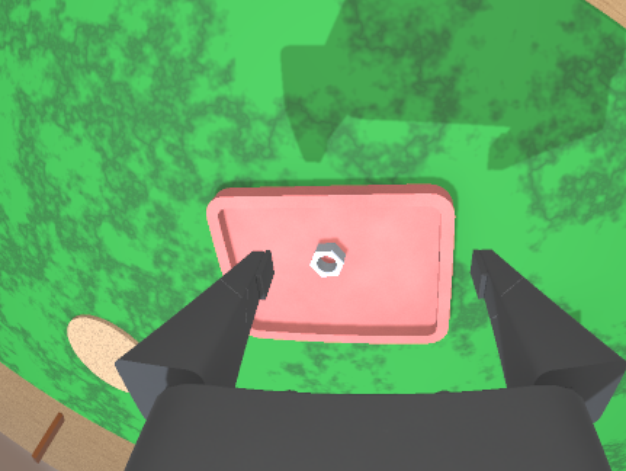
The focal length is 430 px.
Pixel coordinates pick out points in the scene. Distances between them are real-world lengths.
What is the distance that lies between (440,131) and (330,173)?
0.058 m

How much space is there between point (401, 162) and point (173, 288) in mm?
172

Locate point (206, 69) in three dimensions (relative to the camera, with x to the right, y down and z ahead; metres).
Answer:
(-0.053, -0.079, 0.192)

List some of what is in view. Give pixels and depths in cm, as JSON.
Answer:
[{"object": "coaster", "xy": [99, 346], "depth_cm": 33.4}, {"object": "nut", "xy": [327, 266], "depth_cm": 23.2}, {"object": "tray", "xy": [378, 259], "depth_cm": 22.7}]

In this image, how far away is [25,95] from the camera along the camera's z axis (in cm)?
22.2

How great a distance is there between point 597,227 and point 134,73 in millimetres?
261

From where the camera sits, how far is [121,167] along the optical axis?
23.4 cm

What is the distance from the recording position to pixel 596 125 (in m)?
0.166

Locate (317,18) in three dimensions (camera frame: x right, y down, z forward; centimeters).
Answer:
(0.0, -9.4, 17.0)

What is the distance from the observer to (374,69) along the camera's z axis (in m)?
0.177

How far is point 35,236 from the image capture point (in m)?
0.286

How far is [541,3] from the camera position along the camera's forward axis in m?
0.144

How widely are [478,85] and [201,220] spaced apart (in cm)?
16.5

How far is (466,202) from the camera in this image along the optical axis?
0.664ft

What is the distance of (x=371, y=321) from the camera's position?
25.3 centimetres
